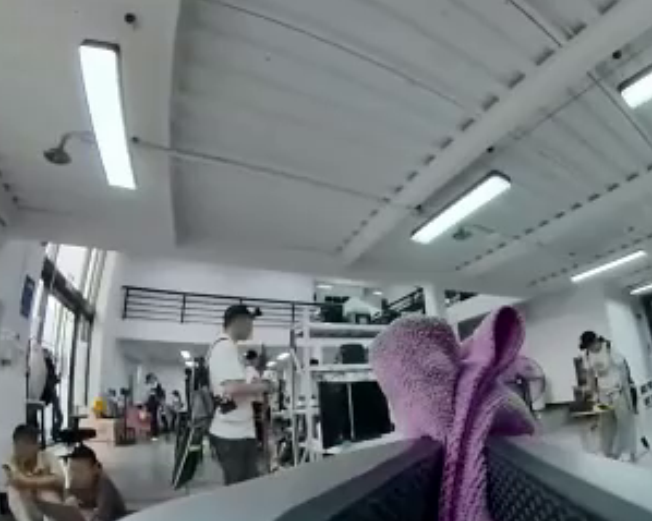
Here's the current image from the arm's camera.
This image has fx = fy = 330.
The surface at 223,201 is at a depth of 10.7 ft.
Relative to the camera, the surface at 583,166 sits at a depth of 7.5 ft.
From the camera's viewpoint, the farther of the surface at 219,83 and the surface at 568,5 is the surface at 219,83.
